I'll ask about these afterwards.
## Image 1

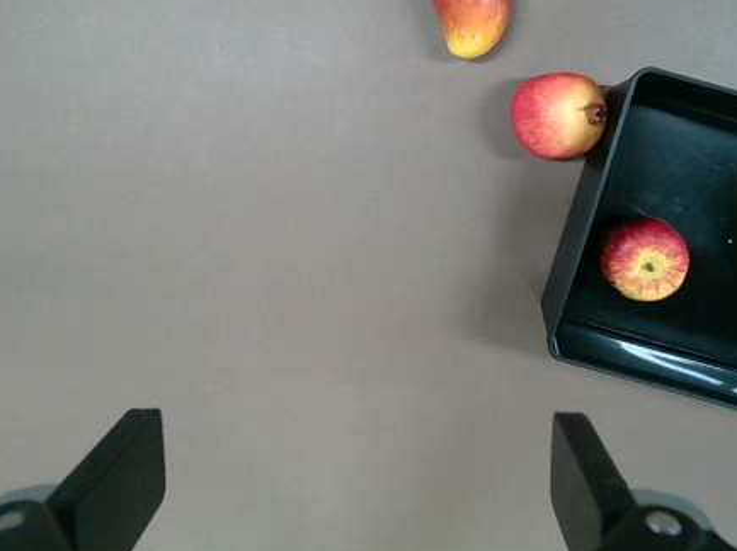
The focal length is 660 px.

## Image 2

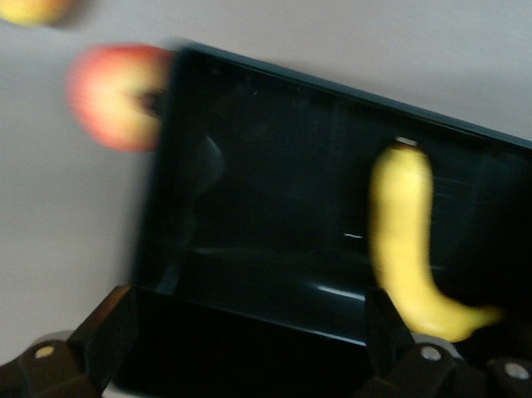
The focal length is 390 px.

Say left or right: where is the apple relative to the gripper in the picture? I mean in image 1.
Right
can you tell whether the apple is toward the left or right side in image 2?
Left
